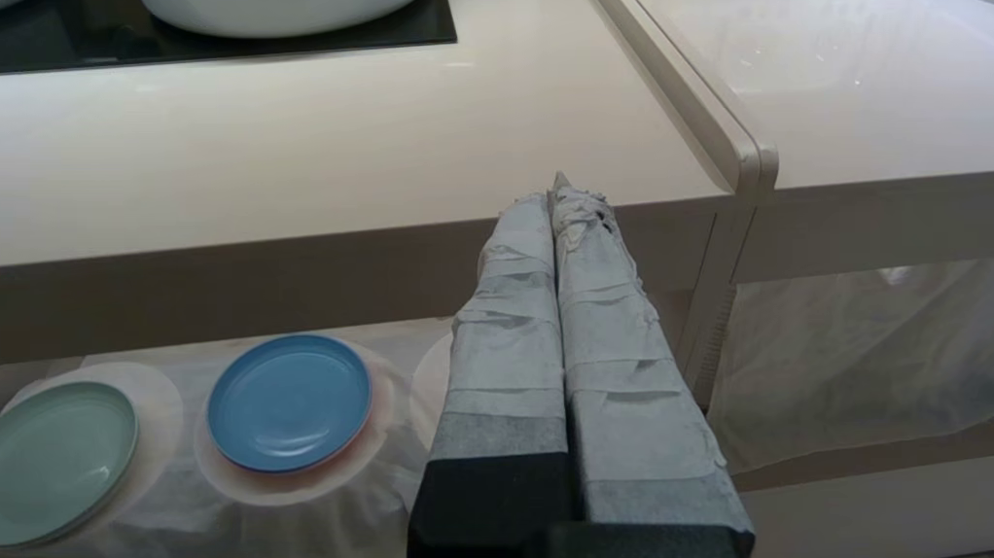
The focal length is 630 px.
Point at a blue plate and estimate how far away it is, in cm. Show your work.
Location: (291, 394)
Endpoints: (210, 432), (368, 375)
Apparent size = sqrt((368 - 210)^2 + (432 - 375)^2) = 168 px
Real size ≈ 19.1 cm
Depth = focal length * real size / apparent size = 630 * 19.1 / 168 = 71.6 cm
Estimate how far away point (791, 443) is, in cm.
80.7
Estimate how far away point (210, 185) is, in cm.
43.3
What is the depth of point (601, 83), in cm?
54.7
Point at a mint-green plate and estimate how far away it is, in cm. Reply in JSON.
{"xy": [45, 462], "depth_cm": 72.0}
